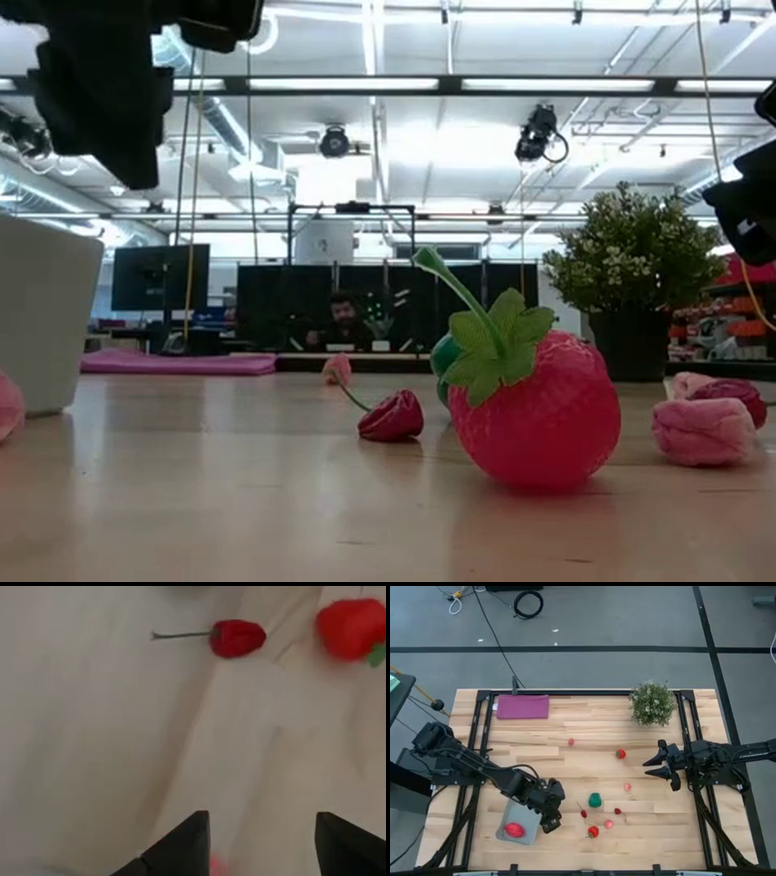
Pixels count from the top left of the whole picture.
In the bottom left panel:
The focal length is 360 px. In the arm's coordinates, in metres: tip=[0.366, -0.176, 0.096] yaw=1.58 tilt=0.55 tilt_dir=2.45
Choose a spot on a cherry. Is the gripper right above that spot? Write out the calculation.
Cherry: pixel (237, 638)
Spot straight below the gripper: (185, 812)
Gap right in the image ~ 0.024 m
Gap up in the image ~ 0.097 m
Image right, in the arm's axes = (cos(yaw), sin(yaw)) = (cos(1.58), sin(1.58)) = (-0.009, 1.000)
Image up, in the arm's axes = (-sin(yaw), cos(yaw)) = (-1.000, -0.009)
Move = gap right * image right + gap up * image up = 0.024 * (-0.009, 1.000) + 0.097 * (-1.000, -0.009) = (-0.097, 0.023) m
Target = tip + move = (0.366, -0.176) + (-0.097, 0.023) = (0.269, -0.153) m
Length of the move = sqrt((-0.097)**2 + 0.023**2) = 0.100 m
Lined up (within 0.02 m)? 0.100 >= 0.02, so no
